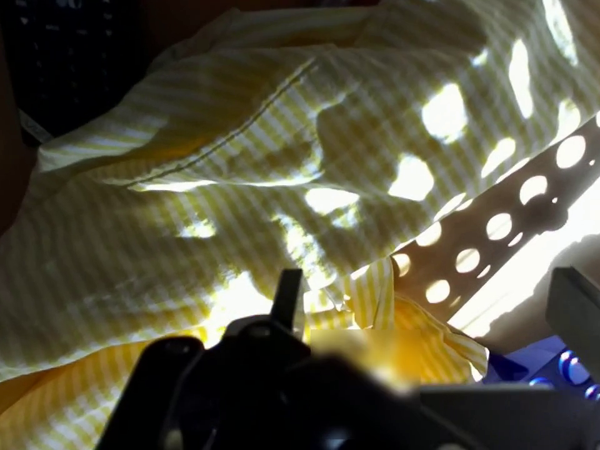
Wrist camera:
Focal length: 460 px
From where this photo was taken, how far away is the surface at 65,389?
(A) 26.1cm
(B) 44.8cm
(A) 26.1cm
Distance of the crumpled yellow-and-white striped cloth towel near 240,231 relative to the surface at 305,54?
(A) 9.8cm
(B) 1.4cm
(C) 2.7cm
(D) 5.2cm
(A) 9.8cm
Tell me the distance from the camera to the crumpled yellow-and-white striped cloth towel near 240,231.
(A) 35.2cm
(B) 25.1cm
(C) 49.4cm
(B) 25.1cm
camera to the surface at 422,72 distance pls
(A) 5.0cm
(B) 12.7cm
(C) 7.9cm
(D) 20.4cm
(D) 20.4cm
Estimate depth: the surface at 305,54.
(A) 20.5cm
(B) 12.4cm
(A) 20.5cm
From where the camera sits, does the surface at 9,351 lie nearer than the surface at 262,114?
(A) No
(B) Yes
(A) No
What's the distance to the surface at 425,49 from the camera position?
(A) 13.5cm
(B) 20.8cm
(B) 20.8cm
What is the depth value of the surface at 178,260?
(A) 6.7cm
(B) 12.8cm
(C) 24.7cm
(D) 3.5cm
(C) 24.7cm
